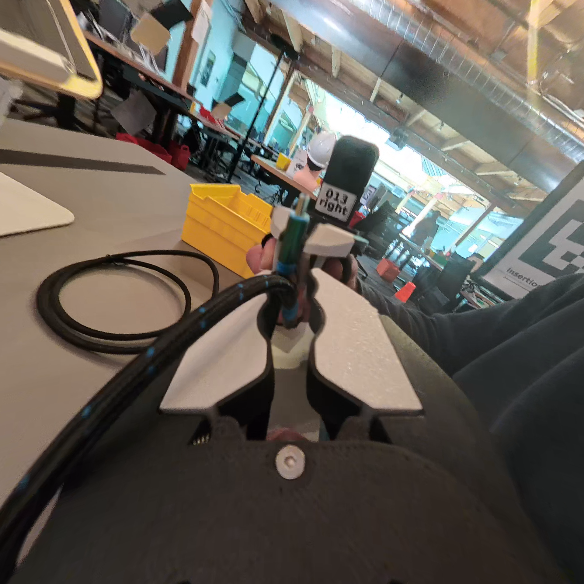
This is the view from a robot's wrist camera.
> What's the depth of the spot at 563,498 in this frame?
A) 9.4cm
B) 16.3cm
B
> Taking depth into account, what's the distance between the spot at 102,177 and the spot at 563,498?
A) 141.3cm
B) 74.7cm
B
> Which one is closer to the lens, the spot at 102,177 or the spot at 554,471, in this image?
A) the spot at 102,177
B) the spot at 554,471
B
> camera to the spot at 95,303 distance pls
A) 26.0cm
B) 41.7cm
A
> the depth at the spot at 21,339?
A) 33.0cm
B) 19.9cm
B
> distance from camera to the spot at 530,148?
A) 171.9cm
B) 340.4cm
B
